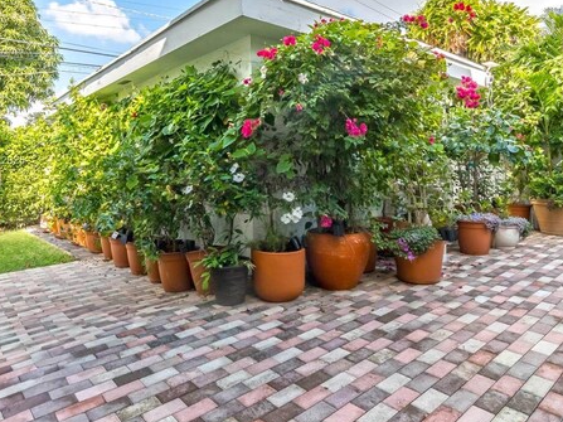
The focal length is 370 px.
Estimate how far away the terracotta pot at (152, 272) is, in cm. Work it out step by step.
Endpoints: (150, 258), (154, 283)
Physical span ≈ 27.9 cm
Span in the image = sqrt((154 - 150)^2 + (283 - 258)^2) = 25 px
Depth = focal length * physical span / span in the image = 370 * 27.9 / 25 = 412.9 cm
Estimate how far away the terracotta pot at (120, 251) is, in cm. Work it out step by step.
Endpoints: (117, 239), (121, 268)
Physical span ≈ 39.4 cm
Span in the image = sqrt((121 - 117)^2 + (268 - 239)^2) = 29 px
Depth = focal length * physical span / span in the image = 370 * 39.4 / 29 = 502.7 cm
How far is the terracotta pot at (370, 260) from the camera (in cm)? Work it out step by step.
Endpoints: (373, 243), (368, 273)
Physical span ≈ 34.5 cm
Span in the image = sqrt((373 - 368)^2 + (273 - 243)^2) = 30 px
Depth = focal length * physical span / span in the image = 370 * 34.5 / 30 = 425.5 cm
